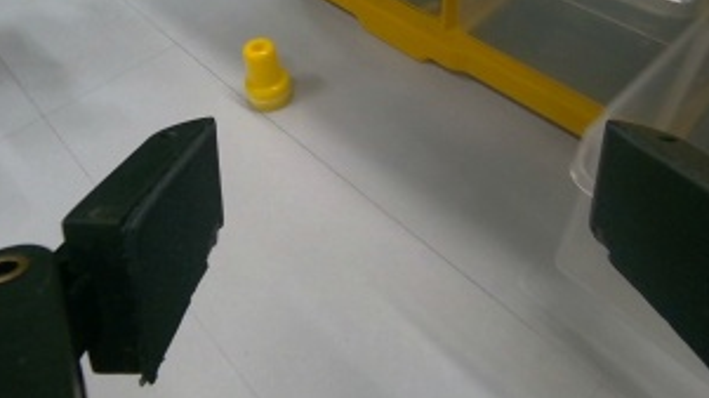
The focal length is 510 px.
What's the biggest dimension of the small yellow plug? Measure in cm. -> 3.9
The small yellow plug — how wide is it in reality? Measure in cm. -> 2.3
